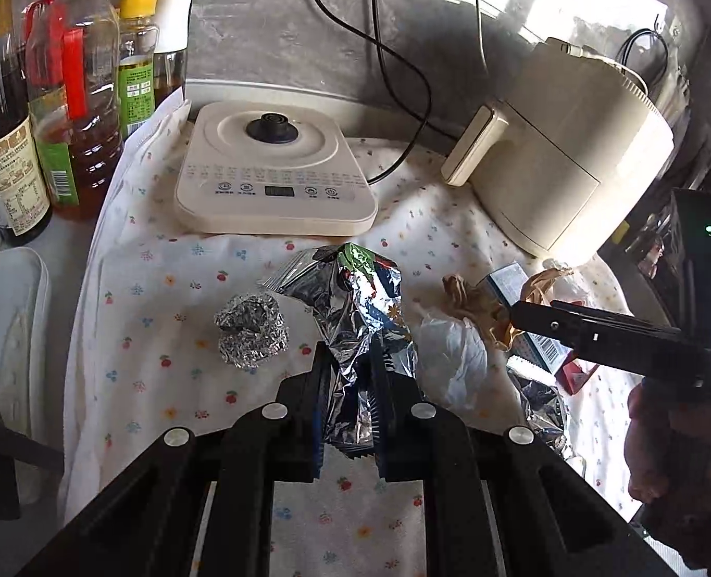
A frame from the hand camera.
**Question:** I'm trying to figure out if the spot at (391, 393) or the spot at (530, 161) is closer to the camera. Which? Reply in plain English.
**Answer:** The spot at (391, 393) is in front.

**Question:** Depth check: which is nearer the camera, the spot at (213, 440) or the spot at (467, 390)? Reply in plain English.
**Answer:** the spot at (213, 440)

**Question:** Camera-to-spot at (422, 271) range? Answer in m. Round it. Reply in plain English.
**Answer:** Maybe 0.28 metres.

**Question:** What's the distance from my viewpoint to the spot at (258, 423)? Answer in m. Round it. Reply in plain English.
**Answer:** I'd estimate 0.07 metres.

